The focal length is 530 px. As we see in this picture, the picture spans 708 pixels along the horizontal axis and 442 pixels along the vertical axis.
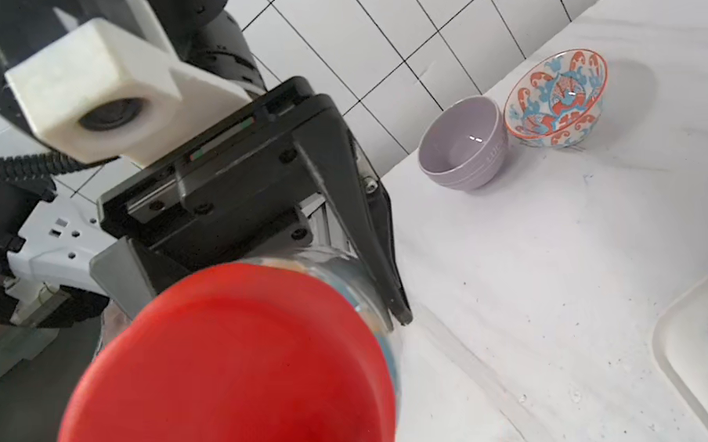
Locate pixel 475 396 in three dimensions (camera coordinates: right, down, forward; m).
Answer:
(0.116, 0.153, 0.478)

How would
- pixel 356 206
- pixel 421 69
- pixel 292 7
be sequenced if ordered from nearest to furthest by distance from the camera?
pixel 356 206
pixel 292 7
pixel 421 69

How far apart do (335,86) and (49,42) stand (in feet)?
1.981

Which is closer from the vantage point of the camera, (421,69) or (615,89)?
(615,89)

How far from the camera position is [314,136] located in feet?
0.700

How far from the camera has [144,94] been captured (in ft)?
0.540

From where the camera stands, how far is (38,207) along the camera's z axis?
0.502 m

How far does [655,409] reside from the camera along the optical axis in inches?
14.18

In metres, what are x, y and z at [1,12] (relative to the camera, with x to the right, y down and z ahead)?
(-0.094, -0.054, 0.164)

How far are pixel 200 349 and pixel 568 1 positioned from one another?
29.98 inches

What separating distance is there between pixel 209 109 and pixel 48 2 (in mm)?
67

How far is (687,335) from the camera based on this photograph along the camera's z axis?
36.7 cm

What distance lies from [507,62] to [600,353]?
0.472 meters

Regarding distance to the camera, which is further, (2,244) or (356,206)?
(2,244)

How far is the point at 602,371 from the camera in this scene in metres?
0.404

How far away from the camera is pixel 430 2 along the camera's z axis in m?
0.695

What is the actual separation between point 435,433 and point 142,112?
0.408m

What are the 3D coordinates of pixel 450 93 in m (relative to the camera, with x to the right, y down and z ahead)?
(0.150, -0.178, 0.774)

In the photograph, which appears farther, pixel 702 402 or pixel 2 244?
pixel 2 244

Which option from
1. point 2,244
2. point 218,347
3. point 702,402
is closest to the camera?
point 218,347

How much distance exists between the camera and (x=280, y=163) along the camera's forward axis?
227 mm

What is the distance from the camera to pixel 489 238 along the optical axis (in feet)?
1.871

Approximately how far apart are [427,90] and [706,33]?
37.2 cm
